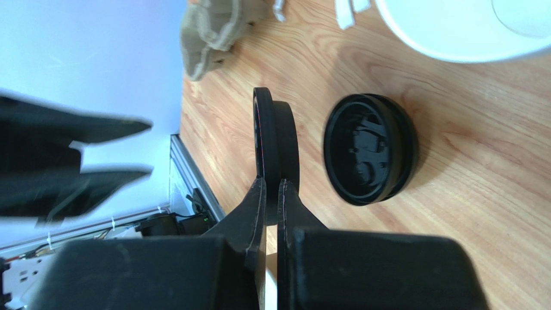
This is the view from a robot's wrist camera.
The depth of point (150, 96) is 27.3 inches.
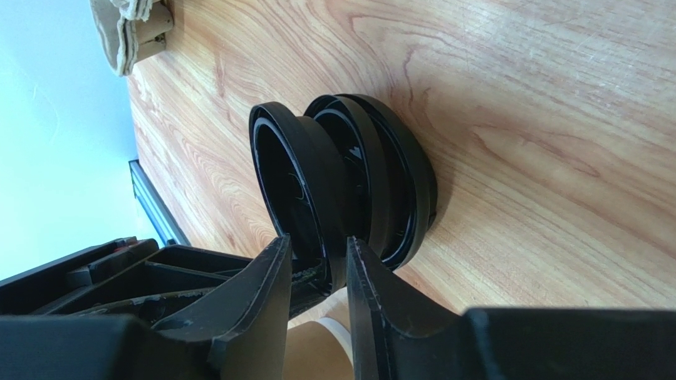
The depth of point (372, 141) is 6.4 inches.
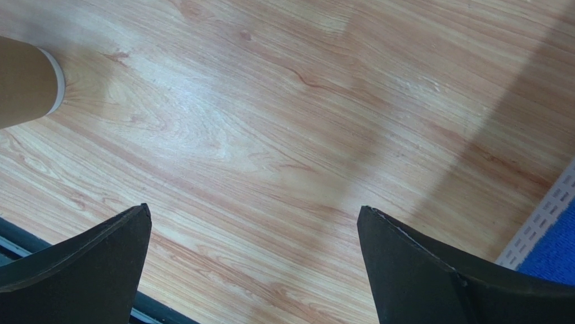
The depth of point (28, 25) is 11.9 inches.
